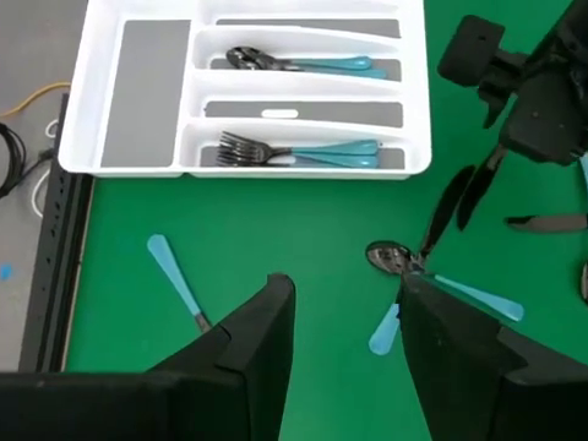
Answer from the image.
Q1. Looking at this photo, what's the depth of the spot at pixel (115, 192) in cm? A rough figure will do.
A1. About 47 cm.

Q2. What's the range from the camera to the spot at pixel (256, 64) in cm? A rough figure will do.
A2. About 47 cm.

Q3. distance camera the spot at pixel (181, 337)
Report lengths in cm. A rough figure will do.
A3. About 42 cm.

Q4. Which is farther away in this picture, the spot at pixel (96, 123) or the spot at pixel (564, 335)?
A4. The spot at pixel (96, 123).

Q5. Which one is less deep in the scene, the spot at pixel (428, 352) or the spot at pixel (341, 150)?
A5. The spot at pixel (428, 352).

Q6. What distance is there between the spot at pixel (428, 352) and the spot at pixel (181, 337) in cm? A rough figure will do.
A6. About 37 cm.

